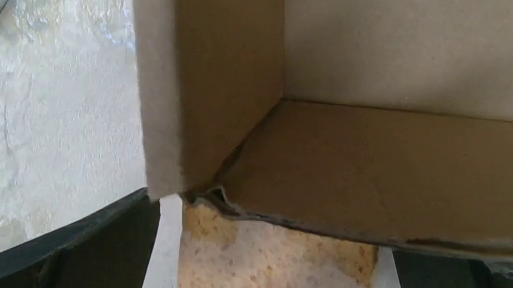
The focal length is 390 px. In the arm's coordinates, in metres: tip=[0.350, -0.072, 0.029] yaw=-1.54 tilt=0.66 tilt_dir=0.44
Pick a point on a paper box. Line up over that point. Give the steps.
Paper box: at (372, 64)
Where the gripper would land: (271, 196)
Offset right in the picture ≈ 0.034 m
Offset up in the picture ≈ 0.050 m
Picture right, in the arm's axes = (cos(yaw), sin(yaw)) = (cos(-1.54), sin(-1.54)) = (0.031, -1.000)
Picture up, in the arm's axes = (-sin(yaw), cos(yaw)) = (1.000, 0.031)
Move = offset right · picture right + offset up · picture up = 0.034 · (0.031, -1.000) + 0.050 · (1.000, 0.031) = (0.051, -0.032) m
Target = tip + move = (0.350, -0.072) + (0.051, -0.032) = (0.401, -0.104) m
Distance to move = √(0.051² + (-0.032)²) = 0.060 m
Lined up already (within 0.02 m)? 0.060 ≥ 0.02, so no
